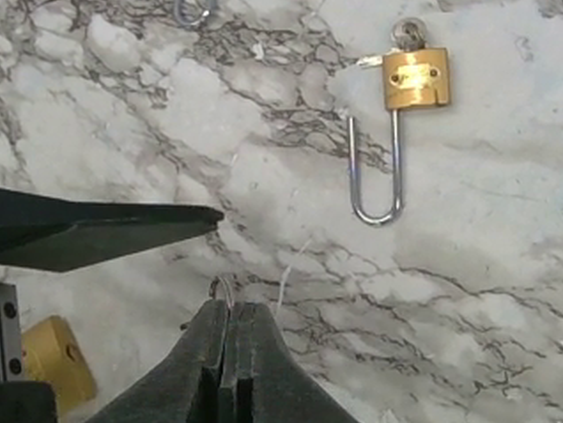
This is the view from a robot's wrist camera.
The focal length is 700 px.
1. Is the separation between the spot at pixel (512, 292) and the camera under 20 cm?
Nope.
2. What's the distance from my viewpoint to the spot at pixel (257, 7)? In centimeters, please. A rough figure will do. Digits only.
36
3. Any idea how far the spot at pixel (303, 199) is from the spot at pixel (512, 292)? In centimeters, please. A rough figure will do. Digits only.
11
